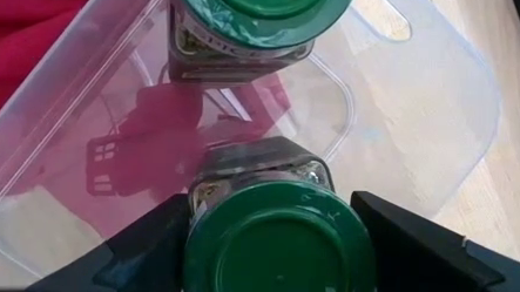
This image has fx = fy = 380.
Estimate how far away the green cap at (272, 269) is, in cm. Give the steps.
Real size ≈ 4.2 cm
Edge pixels: (184, 269), (375, 269)
Size in the image = 375 - 184 = 191 px
Distance from the camera = focal length * real size / size in the image = 380 * 4.2 / 191 = 8.4 cm
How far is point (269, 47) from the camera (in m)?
0.085
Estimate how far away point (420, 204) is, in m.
0.221
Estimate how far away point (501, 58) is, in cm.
22.3
